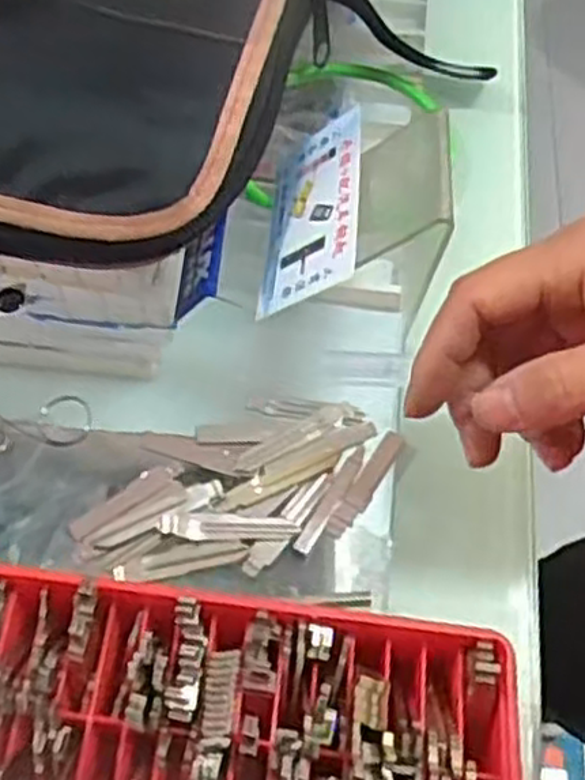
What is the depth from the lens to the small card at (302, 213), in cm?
38.0
